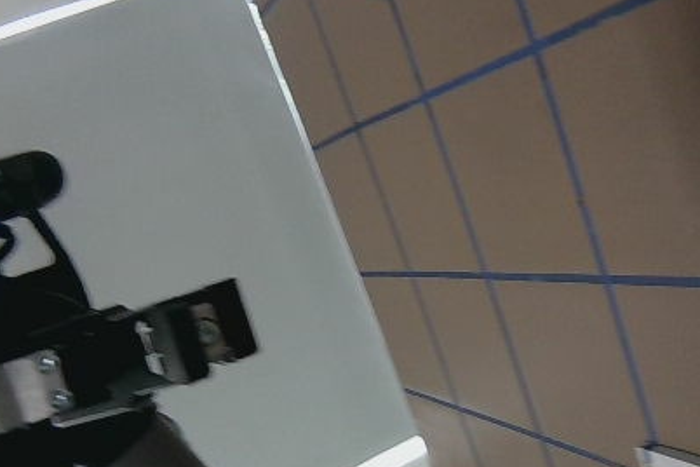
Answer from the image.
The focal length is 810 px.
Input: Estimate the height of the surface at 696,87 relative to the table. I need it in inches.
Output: 0.0 in
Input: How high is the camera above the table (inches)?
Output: 18.9 in
